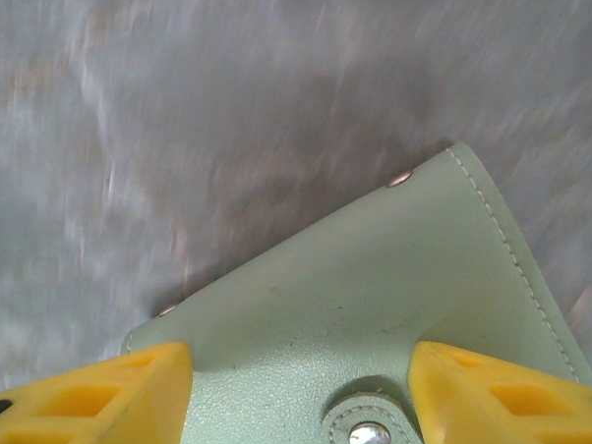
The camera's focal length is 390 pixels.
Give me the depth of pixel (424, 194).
~0.085m

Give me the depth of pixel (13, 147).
~0.111m

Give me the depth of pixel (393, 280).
~0.086m

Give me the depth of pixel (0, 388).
~0.140m

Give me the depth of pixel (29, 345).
~0.132m

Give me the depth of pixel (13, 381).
~0.138m

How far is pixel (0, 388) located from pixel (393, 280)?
~0.147m

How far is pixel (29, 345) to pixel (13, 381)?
~0.019m

